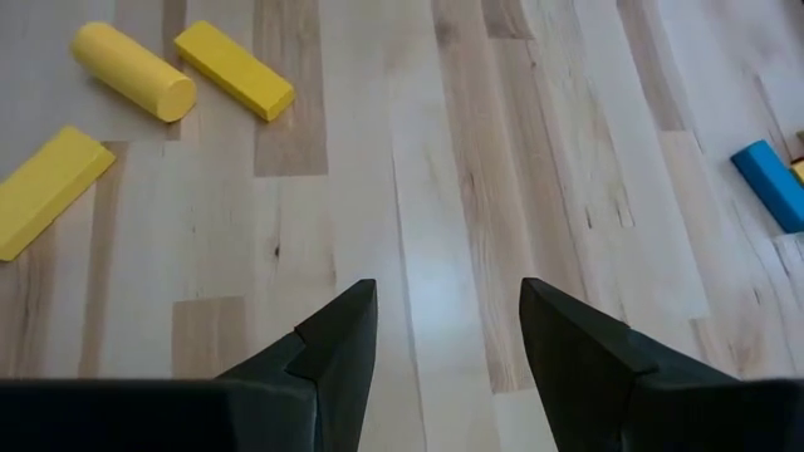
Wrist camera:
Input: how far ahead of the gripper tips is the blue block near (x=770, y=182) along its axis
A rough figure will do.
Output: about 22 centimeters
Input: Calculate the end-effector-frame translation, excluding approach, that aligns the gripper with the yellow cylinder near (x=132, y=73). A rough figure will do.
Output: left by 17 centimeters and up by 6 centimeters
Input: Forward gap along the gripper's axis between gripper tips and the yellow cylinder near (x=132, y=73)? A rough figure will do.
Output: about 15 centimeters
Input: What's the left-right separation from the fingertips to the blue block near (x=770, y=182)? A rough figure will do.
Output: right by 28 centimeters
